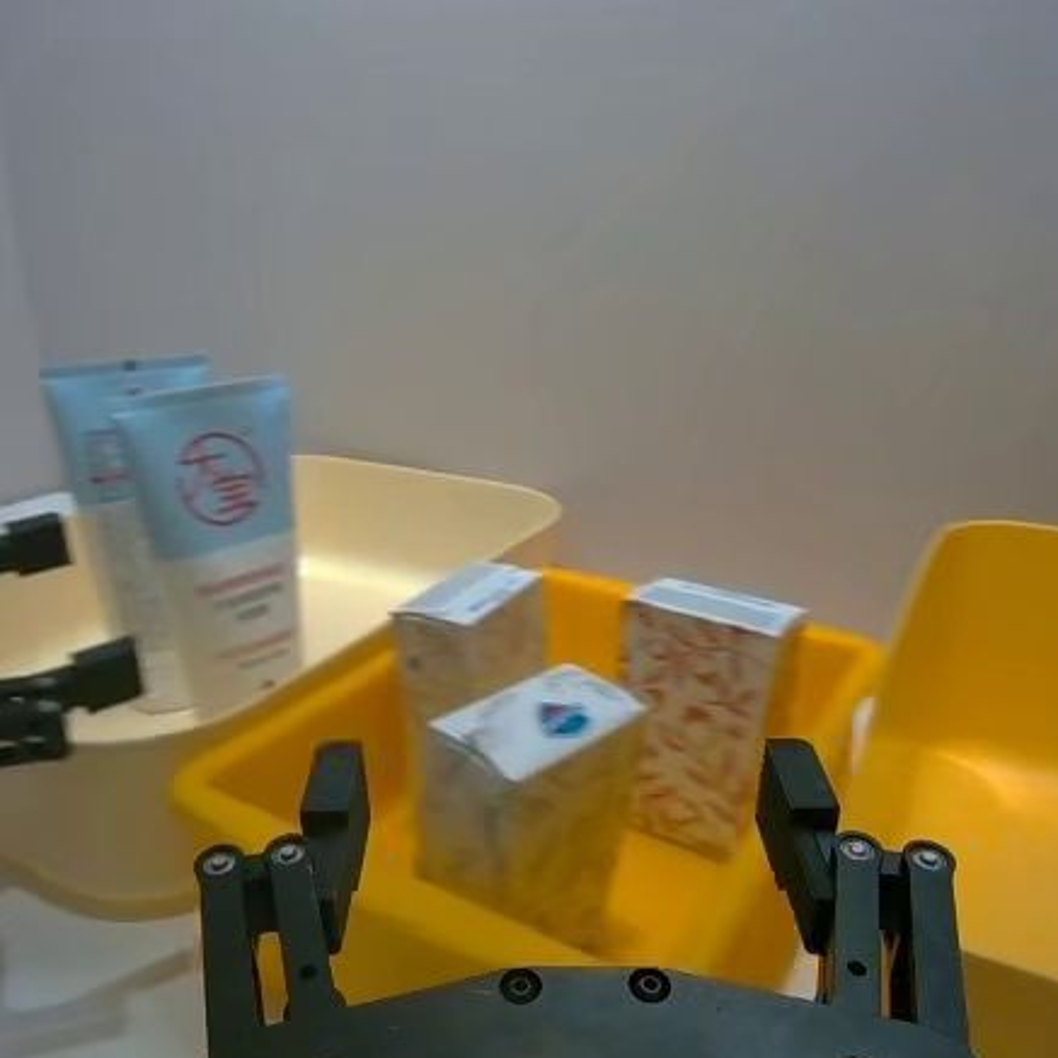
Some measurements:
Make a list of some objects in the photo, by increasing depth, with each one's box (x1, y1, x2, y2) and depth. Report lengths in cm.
1. small patterned box: [419, 666, 644, 947]; 25.9 cm
2. small patterned box: [392, 562, 545, 775]; 34.8 cm
3. yellow plastic bin: [174, 571, 876, 1000]; 35.3 cm
4. small patterned box: [622, 579, 806, 857]; 35.7 cm
5. light blue tube: [114, 375, 300, 717]; 38.7 cm
6. light blue tube: [41, 356, 211, 712]; 43.9 cm

